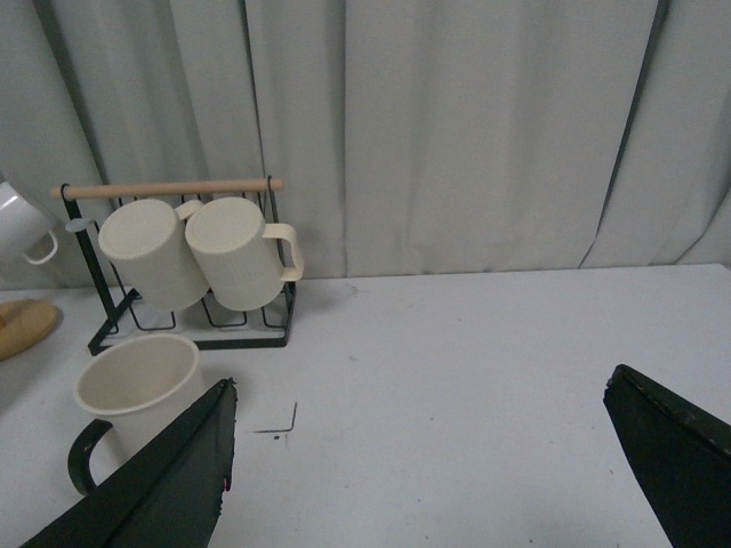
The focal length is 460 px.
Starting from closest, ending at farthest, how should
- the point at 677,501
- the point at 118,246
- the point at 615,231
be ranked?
the point at 677,501
the point at 118,246
the point at 615,231

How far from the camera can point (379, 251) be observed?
61.9 cm

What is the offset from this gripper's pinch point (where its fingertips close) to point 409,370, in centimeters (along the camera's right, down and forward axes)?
(3.8, 7.4, 38.5)

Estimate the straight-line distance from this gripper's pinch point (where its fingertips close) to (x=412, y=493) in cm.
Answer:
30.1

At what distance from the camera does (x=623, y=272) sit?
646mm

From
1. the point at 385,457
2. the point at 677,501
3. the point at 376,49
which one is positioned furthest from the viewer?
the point at 376,49

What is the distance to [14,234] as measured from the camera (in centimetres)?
48.6

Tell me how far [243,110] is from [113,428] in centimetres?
33.4

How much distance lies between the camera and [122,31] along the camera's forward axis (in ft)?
1.438

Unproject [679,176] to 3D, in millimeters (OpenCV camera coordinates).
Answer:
(387, -128, 556)

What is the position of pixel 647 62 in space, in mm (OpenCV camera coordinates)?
(306, -237, 491)

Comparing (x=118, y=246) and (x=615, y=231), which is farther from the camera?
(x=615, y=231)

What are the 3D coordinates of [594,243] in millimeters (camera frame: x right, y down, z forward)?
(315, -50, 625)

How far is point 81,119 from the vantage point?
0.507 m

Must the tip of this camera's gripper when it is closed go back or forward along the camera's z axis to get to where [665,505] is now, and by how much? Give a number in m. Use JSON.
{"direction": "back", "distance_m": 0.017}

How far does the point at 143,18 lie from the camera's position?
43.9 cm

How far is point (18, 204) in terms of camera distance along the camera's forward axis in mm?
483

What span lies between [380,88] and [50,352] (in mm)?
481

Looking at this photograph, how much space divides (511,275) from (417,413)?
0.297 metres

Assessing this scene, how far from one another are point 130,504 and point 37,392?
517mm

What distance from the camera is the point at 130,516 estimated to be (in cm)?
6.3

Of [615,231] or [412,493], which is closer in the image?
[412,493]

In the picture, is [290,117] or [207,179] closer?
[290,117]

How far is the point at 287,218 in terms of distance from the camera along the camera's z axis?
57.8 cm

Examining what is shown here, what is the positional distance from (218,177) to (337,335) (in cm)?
23.2

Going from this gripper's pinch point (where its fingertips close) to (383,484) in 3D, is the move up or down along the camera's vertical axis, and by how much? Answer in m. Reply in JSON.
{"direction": "down", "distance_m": 0.144}

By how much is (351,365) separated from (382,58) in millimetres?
324
